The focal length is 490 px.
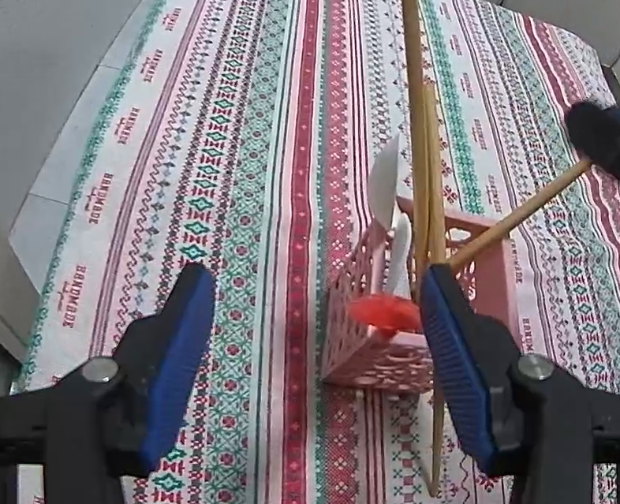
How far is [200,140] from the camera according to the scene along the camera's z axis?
0.339 metres

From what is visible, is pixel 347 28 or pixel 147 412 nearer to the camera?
pixel 147 412

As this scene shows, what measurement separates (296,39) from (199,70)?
10.8cm

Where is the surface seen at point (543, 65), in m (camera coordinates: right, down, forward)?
(0.296, -0.224, 0.529)

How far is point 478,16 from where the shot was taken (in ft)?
1.803

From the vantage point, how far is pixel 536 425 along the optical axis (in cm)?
7.0

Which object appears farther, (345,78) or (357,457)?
(345,78)

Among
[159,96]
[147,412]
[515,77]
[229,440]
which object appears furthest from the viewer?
[515,77]

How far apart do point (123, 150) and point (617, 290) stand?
42.2 centimetres

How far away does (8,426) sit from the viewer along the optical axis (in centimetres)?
6.9

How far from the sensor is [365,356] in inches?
9.26

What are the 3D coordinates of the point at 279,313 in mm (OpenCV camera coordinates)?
(-18, 37, 291)

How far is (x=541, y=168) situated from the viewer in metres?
0.426

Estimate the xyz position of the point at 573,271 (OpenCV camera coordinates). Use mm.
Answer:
(222, 25, 371)

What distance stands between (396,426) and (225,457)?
99 mm

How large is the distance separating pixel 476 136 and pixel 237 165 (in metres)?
0.227

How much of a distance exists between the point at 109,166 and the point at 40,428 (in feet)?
0.876

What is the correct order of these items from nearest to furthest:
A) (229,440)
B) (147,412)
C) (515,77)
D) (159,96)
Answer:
(147,412) < (229,440) < (159,96) < (515,77)

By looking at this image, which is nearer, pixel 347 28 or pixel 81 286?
pixel 81 286

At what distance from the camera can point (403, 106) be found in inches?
16.43

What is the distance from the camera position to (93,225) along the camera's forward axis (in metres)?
0.283

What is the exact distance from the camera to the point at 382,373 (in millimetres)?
253

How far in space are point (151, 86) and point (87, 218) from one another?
130mm
